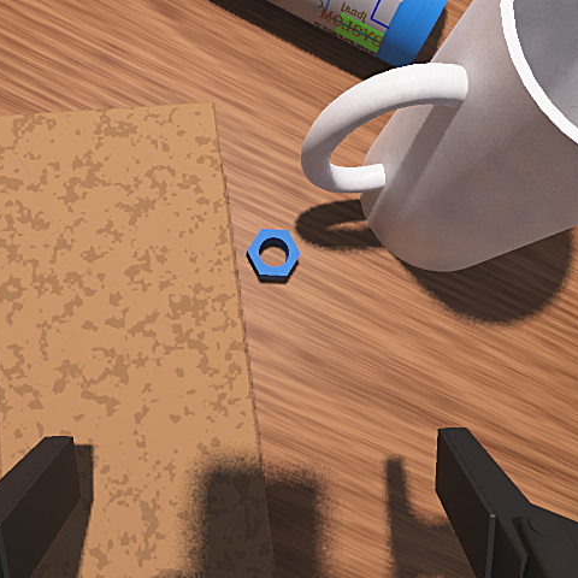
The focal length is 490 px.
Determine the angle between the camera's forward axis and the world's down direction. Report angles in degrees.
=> 12 degrees
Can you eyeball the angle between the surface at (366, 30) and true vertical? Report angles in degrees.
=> 3 degrees
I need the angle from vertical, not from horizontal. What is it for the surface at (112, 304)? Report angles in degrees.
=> 90 degrees
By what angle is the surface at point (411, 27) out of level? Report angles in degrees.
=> 66 degrees
